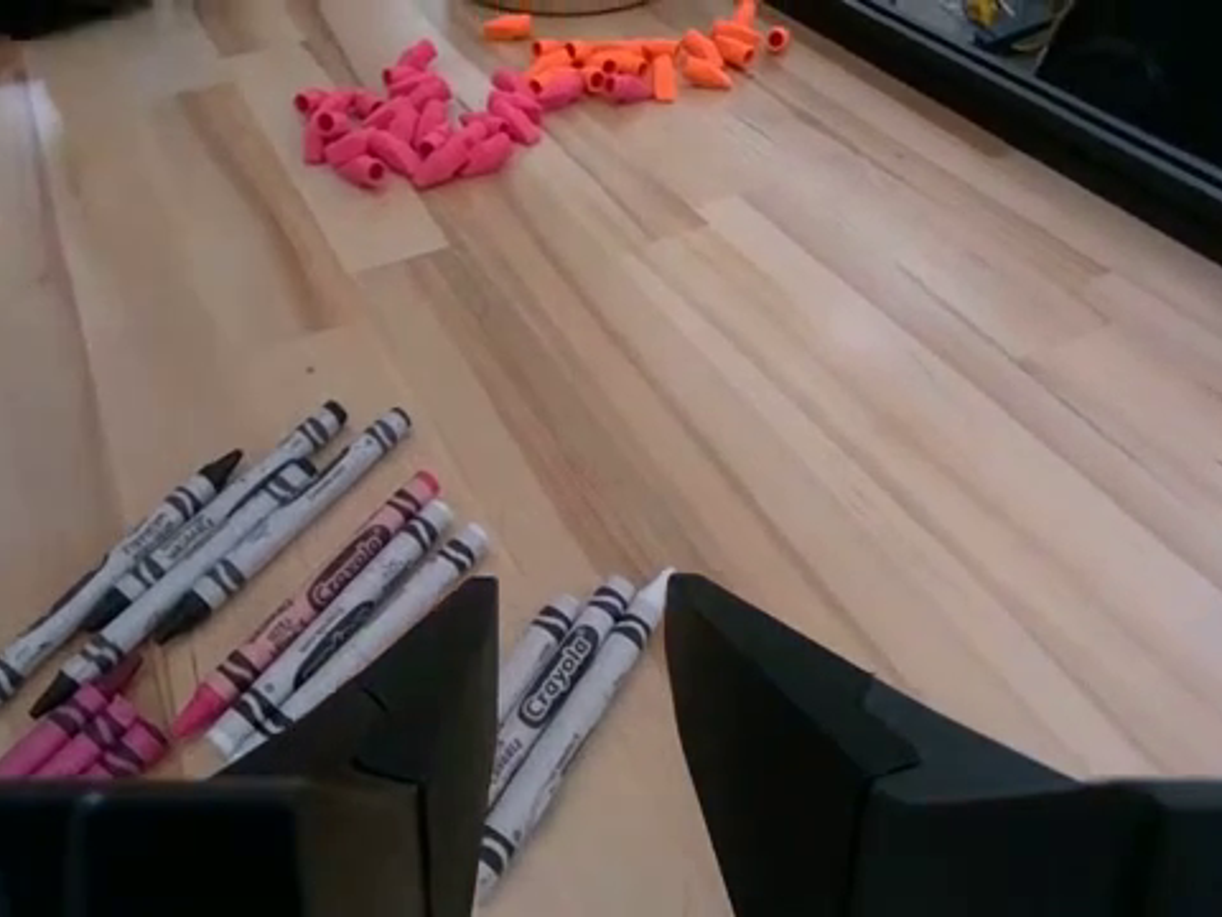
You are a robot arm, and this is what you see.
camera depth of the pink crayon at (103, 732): 18.4 centimeters.
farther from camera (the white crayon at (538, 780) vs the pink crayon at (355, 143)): The pink crayon.
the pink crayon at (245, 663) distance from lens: 19.6 centimeters.
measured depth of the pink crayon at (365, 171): 33.4 centimeters.
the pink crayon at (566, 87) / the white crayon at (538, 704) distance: 29.8 centimeters.
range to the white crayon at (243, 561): 21.3 centimeters.
